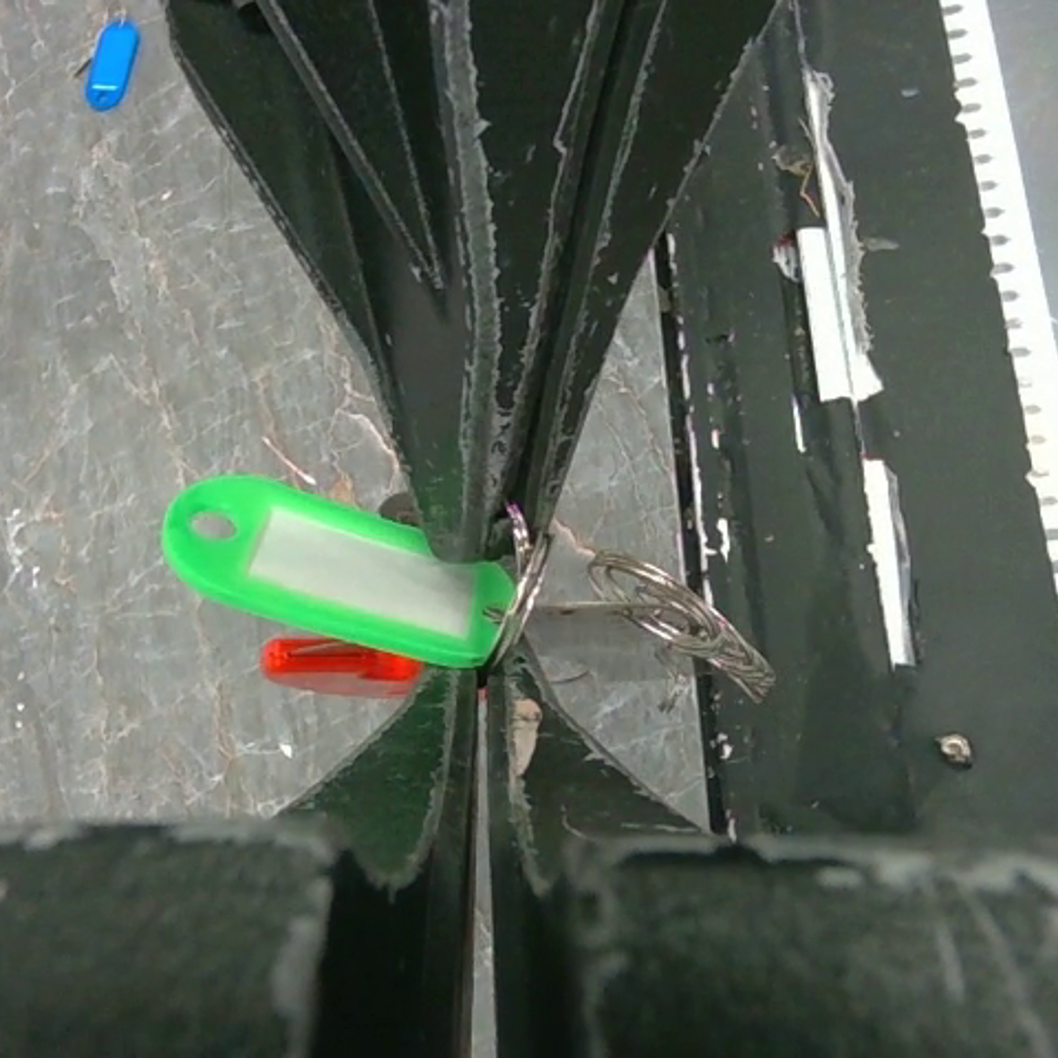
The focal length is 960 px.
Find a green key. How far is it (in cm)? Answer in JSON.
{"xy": [283, 552], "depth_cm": 12.2}
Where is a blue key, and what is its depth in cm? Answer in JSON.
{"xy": [106, 78], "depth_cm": 47.3}
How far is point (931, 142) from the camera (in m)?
0.351
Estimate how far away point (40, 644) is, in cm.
41.7
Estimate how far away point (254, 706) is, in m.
0.383
